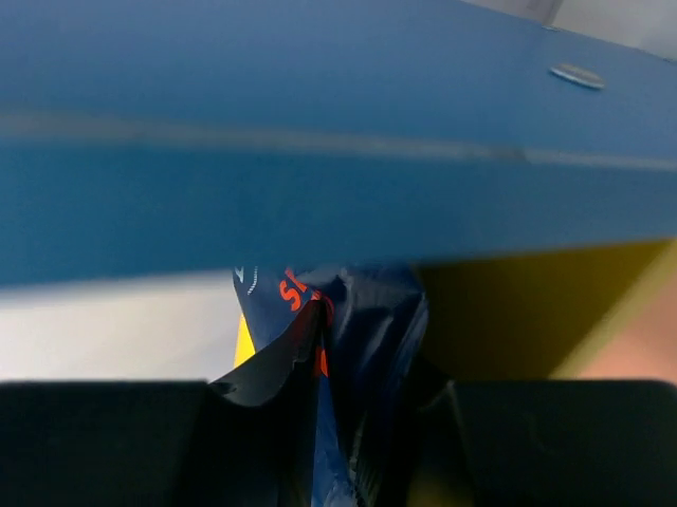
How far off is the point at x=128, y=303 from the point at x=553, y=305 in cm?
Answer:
It's about 39.8 centimetres.
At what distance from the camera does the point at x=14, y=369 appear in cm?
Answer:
Its depth is about 39.3 centimetres.
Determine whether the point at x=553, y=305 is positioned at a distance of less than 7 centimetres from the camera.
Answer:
No.
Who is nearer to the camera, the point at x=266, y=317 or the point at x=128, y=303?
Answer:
The point at x=266, y=317 is closest.
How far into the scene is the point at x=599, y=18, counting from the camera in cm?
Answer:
Roughly 32.3 centimetres.
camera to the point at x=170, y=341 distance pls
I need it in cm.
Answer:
Around 45.1 centimetres.
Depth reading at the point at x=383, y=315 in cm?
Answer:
Approximately 10.3 centimetres.
